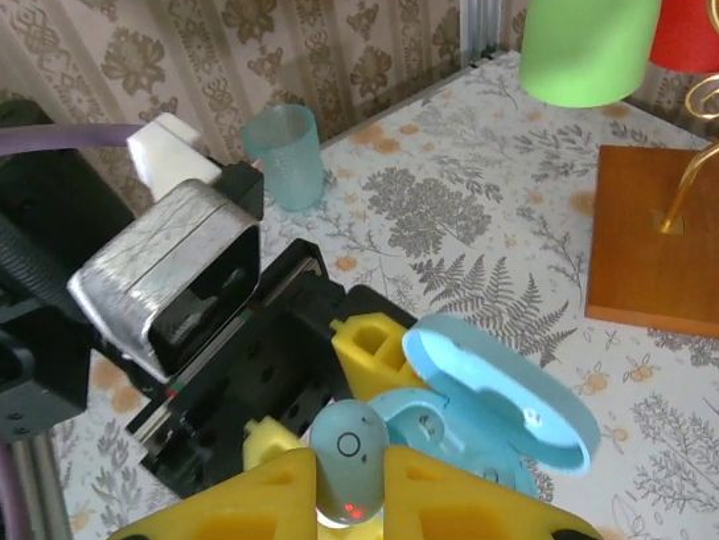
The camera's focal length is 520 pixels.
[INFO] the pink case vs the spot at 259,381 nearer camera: pink case not found
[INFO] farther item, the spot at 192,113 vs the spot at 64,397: the spot at 192,113
